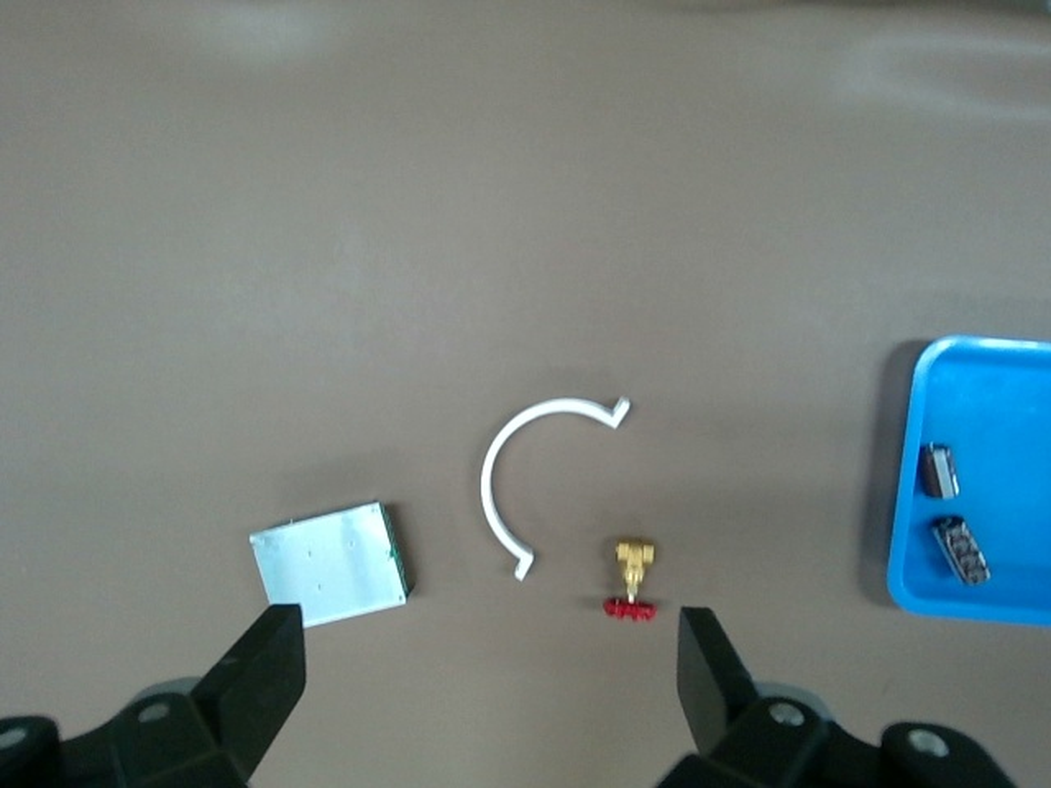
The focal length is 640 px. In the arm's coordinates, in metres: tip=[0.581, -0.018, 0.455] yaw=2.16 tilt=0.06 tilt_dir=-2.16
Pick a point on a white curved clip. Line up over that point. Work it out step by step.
White curved clip: pixel (611, 417)
Where the gripper would land: (531, 447)
Error right in the image ~ 0.076 m
Error up in the image ~ 0.030 m
Image right, in the arm's axes = (cos(yaw), sin(yaw)) = (cos(2.16), sin(2.16)) = (-0.556, 0.831)
Image up, in the arm's axes = (-sin(yaw), cos(yaw)) = (-0.831, -0.556)
Move = error right * image right + error up * image up = 0.076 * (-0.556, 0.831) + 0.030 * (-0.831, -0.556) = (-0.067, 0.046) m
New position = tip + move = (0.581, -0.018) + (-0.067, 0.046) = (0.514, 0.028) m
Distance to move = sqrt((-0.067)**2 + 0.046**2) = 0.081 m
Lined up to begin with (within 0.02 m)? 0.081 >= 0.02, so no
